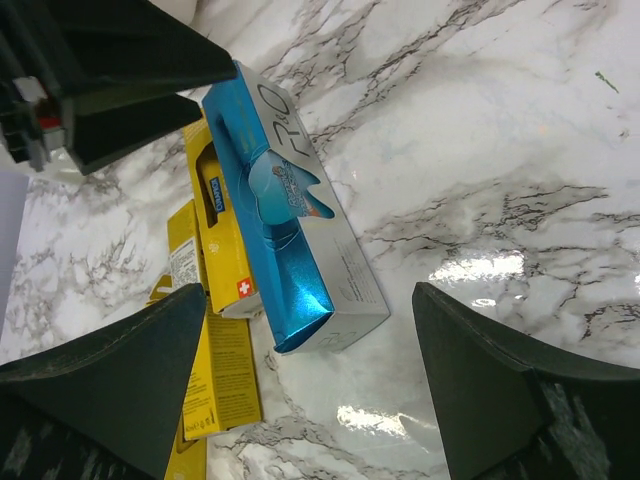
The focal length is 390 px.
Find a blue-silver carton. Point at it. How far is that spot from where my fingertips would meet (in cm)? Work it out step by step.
Where the fingertips would meet: at (306, 294), depth: about 14.9 cm
Blue-silver carton: at (323, 300), depth: about 18.0 cm
Ahead = object depth - fingertip depth = 18.0 - 14.9 = 3.1 cm
Right of the fingertips: about 0.6 cm
Down from the fingertips: about 0.7 cm
Straight-line distance = sqrt(ahead^2 + right^2 + down^2) = sqrt(3.1^2 + 0.6^2 + 0.7^2) = 3.2 cm
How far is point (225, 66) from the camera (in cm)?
19.0
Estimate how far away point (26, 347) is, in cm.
55.0
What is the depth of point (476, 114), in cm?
19.8
